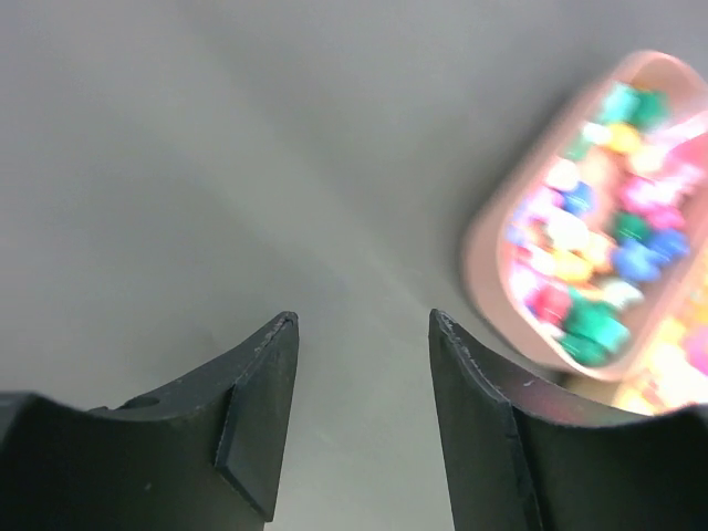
The surface at 648,138 appears at a camera distance of 26 cm.
The surface at 518,207 appears at a camera distance of 21 cm.
The surface at 646,472 appears at a camera distance of 4 cm.
The surface at 154,284 appears at a camera distance of 19 cm.
